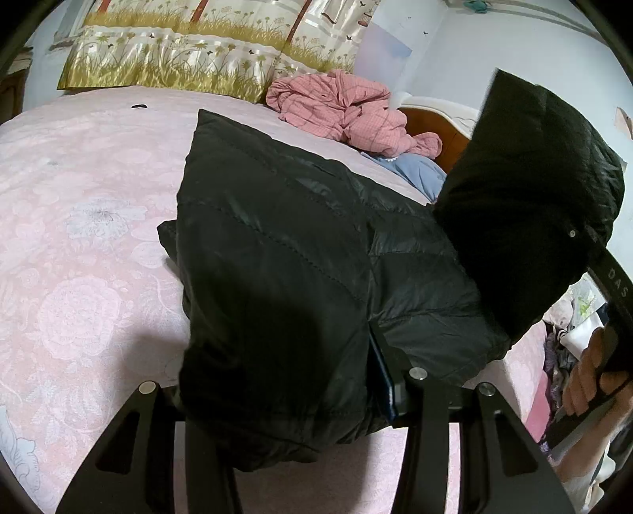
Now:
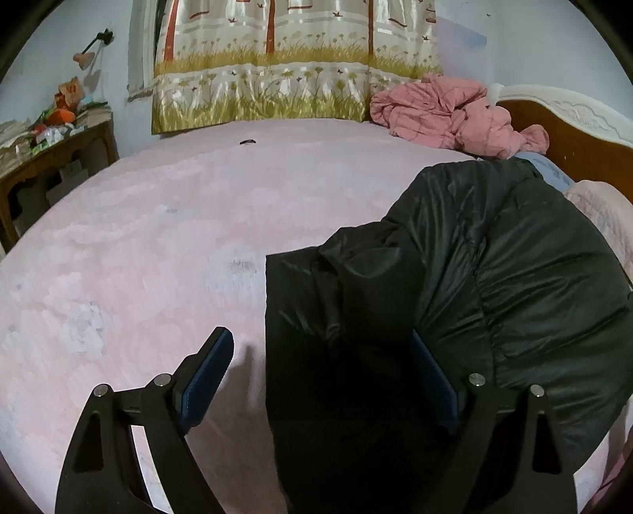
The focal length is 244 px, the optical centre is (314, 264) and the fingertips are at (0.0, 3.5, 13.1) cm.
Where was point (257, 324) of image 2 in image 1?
[104, 266]
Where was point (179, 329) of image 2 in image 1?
[38, 272]
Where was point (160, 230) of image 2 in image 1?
[39, 181]
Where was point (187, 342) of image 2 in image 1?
[42, 285]
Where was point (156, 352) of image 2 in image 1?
[17, 297]
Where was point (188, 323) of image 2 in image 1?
[46, 266]
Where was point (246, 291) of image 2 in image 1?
[99, 237]
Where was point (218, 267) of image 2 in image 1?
[81, 215]
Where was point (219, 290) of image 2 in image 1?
[77, 236]
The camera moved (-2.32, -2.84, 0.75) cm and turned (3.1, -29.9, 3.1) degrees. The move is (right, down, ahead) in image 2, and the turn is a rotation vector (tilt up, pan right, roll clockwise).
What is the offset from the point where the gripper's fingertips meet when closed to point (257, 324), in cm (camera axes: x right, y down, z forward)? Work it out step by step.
Same point in image 1: (104, 266)
Lens distortion: large, but it mostly cancels out here
Corrected for the turn = (104, 266) rotated by (-3.1, 29.9, -3.1) degrees = (268, 283)
Shift in y = 283 - 324 = -41 px
Pixels from centre = 283 - 264 = 19 px
Depth = (focal length * move down - pixels from centre * move ahead) / shift = (244 * (-2.84) - 19 * 0.75) / (-41) = (-692.96 - 14.25) / (-41) = -707.21 / (-41) = 17.2 cm
Right of the camera: about -4.2 cm
Down from the camera: about 4.4 cm
Offset = (right, down, depth) - fingertips = (-4.2, 4.4, 17.2) - (0.0, 3.5, 13.1) = (-4.2, 0.9, 4.1) cm
Would closing now pinch that exact spot? no
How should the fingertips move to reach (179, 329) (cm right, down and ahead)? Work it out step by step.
Same point in image 1: (38, 272)
Lens distortion: too large to triangulate
Estimated depth: about 16.5 cm
Right of the camera: about -10.6 cm
Down from the camera: about 5.1 cm
Offset = (right, down, depth) - fingertips = (-10.6, 5.1, 16.5) - (0.0, 3.5, 13.1) = (-10.6, 1.6, 3.4) cm
Would closing now pinch that exact spot? no
